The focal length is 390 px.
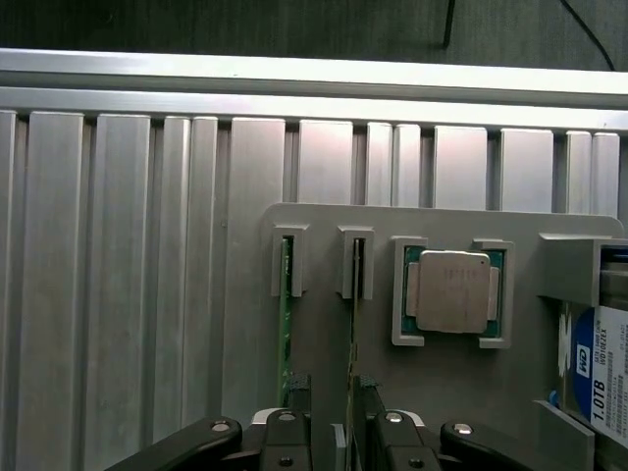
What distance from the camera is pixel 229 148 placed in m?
0.230

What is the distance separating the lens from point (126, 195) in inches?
8.89

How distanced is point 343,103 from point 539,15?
1.219 metres

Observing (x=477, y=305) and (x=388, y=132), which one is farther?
(x=388, y=132)

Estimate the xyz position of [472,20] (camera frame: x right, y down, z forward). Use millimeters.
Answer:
(455, -629, 1092)

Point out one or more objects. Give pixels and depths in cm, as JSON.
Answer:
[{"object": "ram sticks", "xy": [287, 314], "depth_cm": 20.5}, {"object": "processor", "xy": [451, 291], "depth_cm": 20.4}]

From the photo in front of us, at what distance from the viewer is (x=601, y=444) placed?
0.180 meters

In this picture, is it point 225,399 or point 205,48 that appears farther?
point 205,48

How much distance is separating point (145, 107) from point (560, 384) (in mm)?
282

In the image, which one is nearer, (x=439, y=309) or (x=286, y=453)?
(x=286, y=453)

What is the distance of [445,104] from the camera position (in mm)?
229

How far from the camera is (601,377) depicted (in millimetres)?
181

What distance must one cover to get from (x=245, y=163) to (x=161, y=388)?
0.140 meters

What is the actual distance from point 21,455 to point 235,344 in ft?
0.464

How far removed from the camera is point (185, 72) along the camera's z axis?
0.227 metres

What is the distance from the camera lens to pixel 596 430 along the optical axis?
0.601 feet

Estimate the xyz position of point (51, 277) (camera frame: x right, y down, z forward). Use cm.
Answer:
(-15.3, 2.2, 22.4)

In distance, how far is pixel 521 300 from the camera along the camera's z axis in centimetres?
22.0
